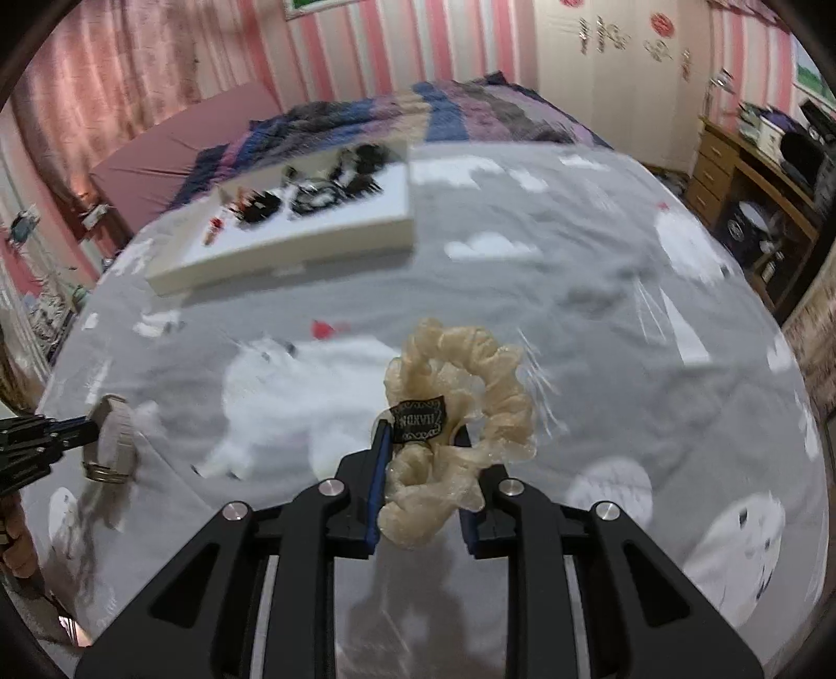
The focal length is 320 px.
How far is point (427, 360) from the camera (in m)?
0.12
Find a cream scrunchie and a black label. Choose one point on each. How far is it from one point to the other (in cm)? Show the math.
Cream scrunchie: at (431, 501), depth ≈ 8.0 cm
Black label: at (419, 420), depth ≈ 11.4 cm
Gap across the image ≈ 1.5 cm
Depth gap = 11.4 - 8.0 = 3.4 cm
Total distance = sqrt(gap across the image^2 + depth gap^2) = sqrt(1.5^2 + 3.4^2) = 3.7 cm
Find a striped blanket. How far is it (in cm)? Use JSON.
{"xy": [486, 109], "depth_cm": 125.7}
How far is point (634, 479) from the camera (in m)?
0.14
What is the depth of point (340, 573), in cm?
13.3
